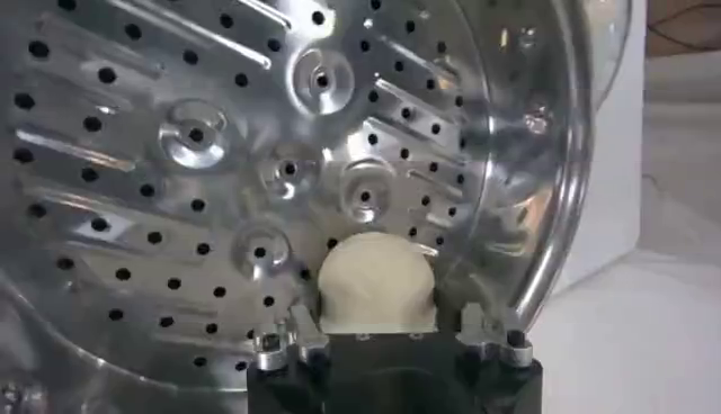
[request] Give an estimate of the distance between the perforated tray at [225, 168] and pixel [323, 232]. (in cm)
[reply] 7 centimeters
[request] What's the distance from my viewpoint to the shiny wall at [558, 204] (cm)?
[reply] 20 centimeters
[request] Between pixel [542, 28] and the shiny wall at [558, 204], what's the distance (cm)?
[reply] 9 centimeters
